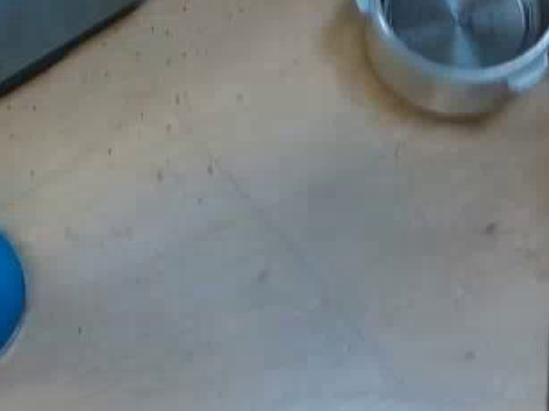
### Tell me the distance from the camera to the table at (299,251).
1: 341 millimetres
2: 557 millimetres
1: 341 millimetres

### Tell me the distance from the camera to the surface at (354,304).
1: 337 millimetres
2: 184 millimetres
1: 337 millimetres

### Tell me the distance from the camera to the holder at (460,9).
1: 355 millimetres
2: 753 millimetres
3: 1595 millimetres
1: 355 millimetres

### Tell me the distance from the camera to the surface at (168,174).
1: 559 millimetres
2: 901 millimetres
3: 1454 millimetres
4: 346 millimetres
4: 346 millimetres

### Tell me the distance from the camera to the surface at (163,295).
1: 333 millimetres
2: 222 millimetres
1: 333 millimetres

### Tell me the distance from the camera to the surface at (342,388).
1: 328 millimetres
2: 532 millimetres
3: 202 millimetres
1: 328 millimetres

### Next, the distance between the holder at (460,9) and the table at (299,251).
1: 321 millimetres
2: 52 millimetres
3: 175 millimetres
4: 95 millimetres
4: 95 millimetres

